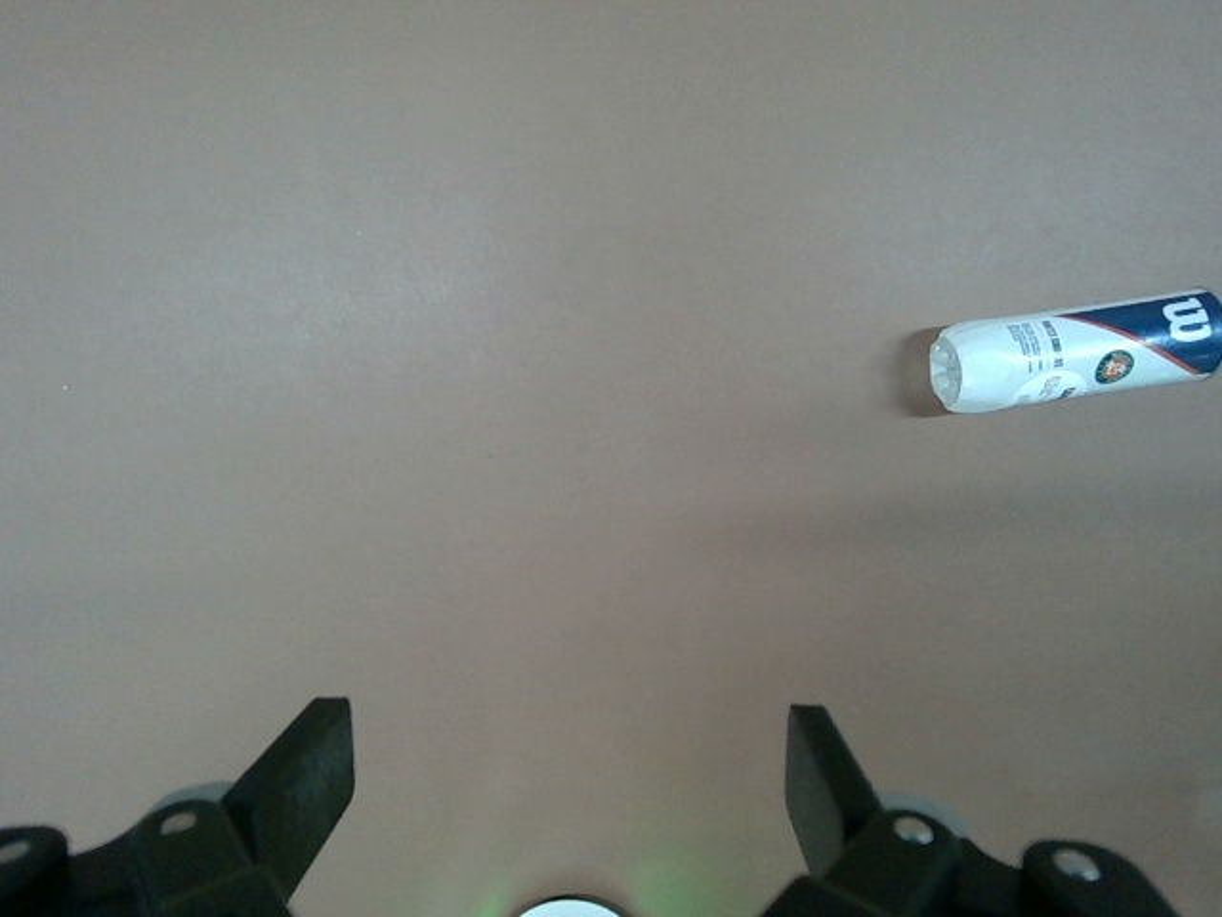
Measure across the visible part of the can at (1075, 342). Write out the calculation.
Actual size ≈ 6.6 cm
Opposite edges: (1071, 311), (1083, 394)
Apparent size = √((1083 − 1071)² + (394 − 311)²) = 84 px
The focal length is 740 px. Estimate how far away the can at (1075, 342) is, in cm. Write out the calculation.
Distance = focal length × actual size / apparent size = 740 × 6.6 / 84 = 58.1 cm
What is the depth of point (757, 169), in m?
0.609
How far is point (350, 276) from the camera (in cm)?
61.4
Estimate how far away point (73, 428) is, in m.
0.630
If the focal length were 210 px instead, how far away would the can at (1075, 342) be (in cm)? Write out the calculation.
Distance = focal length × actual size / apparent size = 210 × 6.6 / 84 = 16.5 cm
